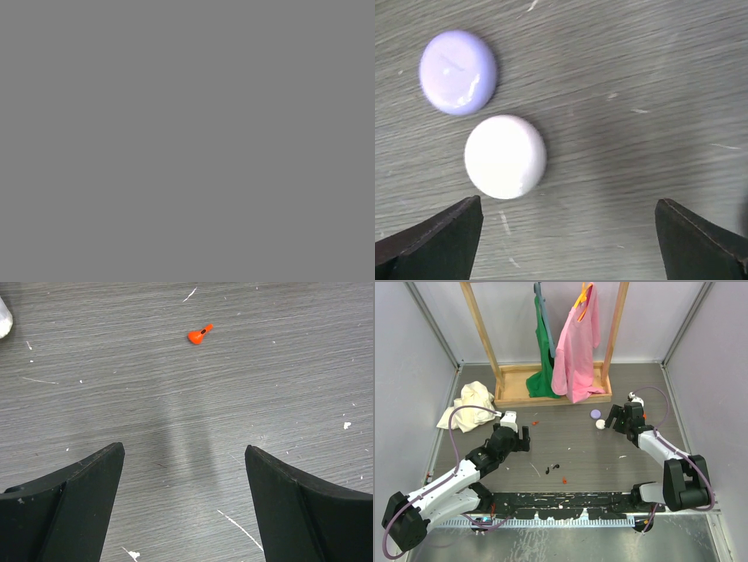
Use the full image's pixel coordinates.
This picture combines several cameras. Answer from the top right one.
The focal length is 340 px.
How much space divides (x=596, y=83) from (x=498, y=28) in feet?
0.23

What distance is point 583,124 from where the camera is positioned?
0.20 m

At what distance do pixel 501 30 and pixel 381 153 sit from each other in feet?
0.41

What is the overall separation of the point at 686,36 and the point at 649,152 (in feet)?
0.21

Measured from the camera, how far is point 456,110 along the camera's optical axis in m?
0.21

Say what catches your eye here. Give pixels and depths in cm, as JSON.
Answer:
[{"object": "lilac dome", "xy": [457, 71], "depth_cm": 19.8}, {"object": "white dome", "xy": [505, 156], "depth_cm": 19.3}]

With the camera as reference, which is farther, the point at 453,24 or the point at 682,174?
the point at 453,24

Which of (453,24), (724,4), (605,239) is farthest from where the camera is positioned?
(453,24)

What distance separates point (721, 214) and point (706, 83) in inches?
2.71

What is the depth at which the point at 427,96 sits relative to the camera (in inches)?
8.25

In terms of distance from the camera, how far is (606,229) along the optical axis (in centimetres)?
19.4

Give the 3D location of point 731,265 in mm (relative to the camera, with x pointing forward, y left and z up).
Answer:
(76, -40, -30)

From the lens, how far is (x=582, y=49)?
0.637 ft

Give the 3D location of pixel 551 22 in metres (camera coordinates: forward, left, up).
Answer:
(0.200, 0.006, 0.067)

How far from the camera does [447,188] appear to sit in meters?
0.23

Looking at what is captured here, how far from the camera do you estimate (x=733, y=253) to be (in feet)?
0.26

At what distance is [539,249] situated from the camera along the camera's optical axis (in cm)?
20.8

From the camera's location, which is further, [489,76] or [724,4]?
[489,76]
